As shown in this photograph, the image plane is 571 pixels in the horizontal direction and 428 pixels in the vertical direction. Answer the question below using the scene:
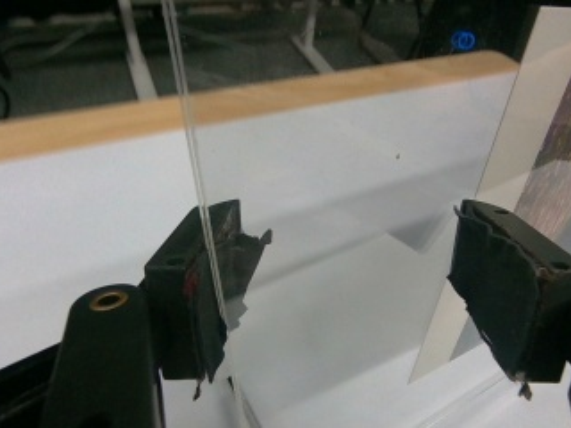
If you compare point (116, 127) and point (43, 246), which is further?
point (116, 127)

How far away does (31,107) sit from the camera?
141.2 cm

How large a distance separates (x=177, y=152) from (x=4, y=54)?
175.6 centimetres

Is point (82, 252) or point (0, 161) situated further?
point (0, 161)

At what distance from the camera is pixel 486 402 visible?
0.21 m

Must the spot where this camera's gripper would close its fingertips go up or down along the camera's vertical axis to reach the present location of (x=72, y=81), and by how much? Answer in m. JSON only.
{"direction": "up", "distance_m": 0.520}

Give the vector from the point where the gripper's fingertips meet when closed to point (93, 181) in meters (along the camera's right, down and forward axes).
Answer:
(-0.167, -0.033, 0.200)

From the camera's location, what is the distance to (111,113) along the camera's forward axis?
0.40m

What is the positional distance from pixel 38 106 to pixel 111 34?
596mm

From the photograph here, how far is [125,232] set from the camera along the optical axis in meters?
0.28

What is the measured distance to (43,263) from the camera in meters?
0.26

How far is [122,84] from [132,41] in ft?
0.55

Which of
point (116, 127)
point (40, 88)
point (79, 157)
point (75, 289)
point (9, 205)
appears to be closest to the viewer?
point (75, 289)

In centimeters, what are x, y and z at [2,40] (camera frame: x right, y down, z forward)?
(-118.1, -73.0, 170.2)

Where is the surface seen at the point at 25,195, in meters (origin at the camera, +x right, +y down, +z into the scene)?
(-0.191, -0.014, 0.299)

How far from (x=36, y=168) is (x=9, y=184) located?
0.02 meters

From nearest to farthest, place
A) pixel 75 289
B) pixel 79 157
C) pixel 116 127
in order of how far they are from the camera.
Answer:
pixel 75 289 → pixel 79 157 → pixel 116 127

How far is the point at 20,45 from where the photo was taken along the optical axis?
5.528ft

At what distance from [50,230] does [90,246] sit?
1.28 inches

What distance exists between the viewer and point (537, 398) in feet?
0.71

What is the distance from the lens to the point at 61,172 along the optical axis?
31.7 centimetres

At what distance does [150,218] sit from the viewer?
11.49 inches

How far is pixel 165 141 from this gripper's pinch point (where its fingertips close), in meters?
0.28

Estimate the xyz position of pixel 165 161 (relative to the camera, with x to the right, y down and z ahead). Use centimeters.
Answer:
(-10.1, -4.4, 33.5)

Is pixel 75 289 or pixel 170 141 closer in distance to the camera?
pixel 75 289

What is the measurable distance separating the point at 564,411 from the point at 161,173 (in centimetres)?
32.0
